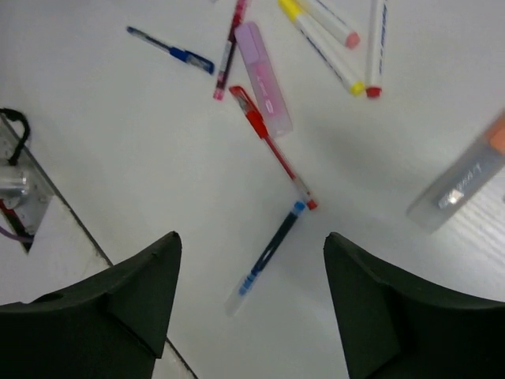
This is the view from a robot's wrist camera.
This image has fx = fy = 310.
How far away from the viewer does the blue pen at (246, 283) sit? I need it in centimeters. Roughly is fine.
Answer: 31
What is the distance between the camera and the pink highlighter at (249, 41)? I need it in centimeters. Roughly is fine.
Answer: 30
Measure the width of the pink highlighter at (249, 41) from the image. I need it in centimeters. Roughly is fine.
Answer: 2
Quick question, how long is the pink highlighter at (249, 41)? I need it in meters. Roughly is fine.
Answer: 0.12
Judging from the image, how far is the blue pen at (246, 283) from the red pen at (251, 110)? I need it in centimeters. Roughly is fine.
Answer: 17
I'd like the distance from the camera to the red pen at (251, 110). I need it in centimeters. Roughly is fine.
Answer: 30
